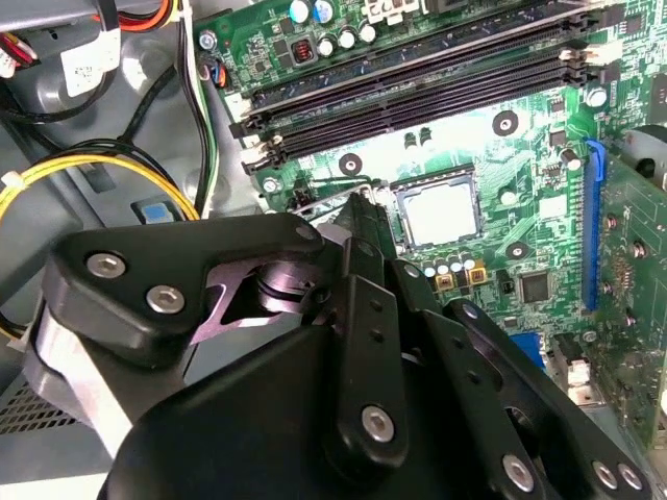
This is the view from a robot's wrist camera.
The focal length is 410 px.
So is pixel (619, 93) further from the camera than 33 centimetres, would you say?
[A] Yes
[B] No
B
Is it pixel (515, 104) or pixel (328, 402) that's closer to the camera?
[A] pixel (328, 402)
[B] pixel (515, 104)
A
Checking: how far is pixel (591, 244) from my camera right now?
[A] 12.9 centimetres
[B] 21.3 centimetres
B
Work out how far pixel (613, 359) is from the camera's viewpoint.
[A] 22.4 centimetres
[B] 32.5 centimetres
A
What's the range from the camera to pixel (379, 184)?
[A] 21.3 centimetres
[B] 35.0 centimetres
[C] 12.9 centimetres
A
